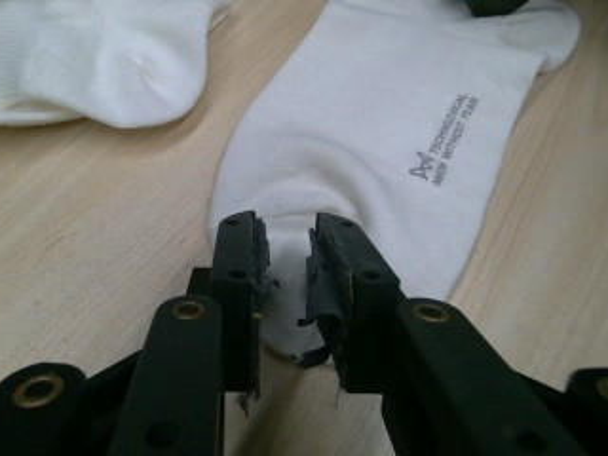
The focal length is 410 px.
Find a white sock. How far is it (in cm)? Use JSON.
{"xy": [369, 137], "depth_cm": 12.5}
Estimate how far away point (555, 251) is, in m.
0.124
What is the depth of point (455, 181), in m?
0.118
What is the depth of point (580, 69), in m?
0.163
